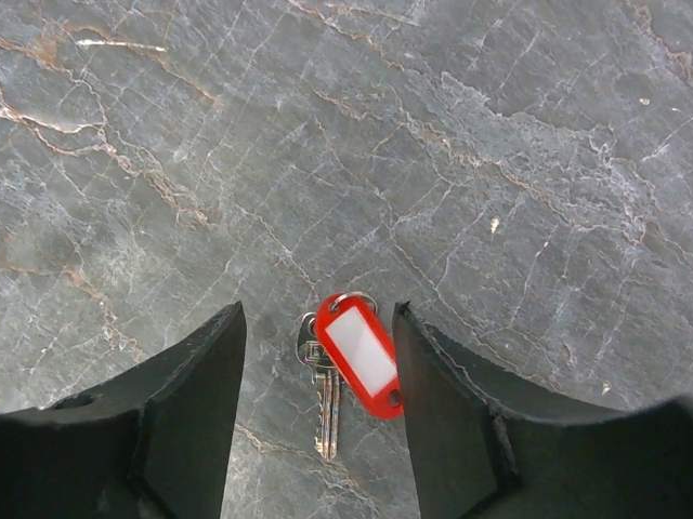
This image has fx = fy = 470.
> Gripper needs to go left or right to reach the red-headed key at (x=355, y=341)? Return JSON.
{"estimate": "right"}
